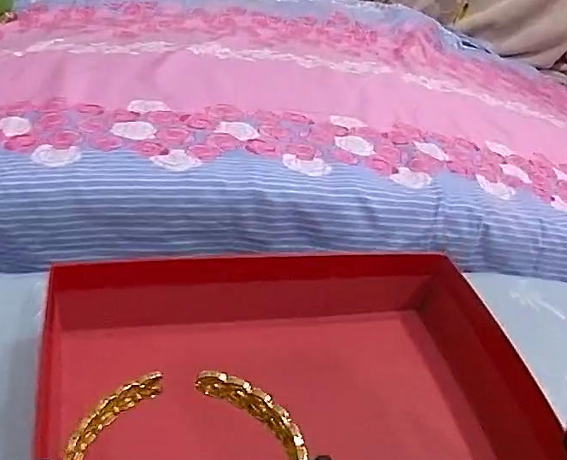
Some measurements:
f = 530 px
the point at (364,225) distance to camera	0.401m
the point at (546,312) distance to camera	0.380m
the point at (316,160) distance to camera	0.434m
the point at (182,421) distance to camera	0.241m
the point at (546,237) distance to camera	0.443m
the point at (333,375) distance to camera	0.286m
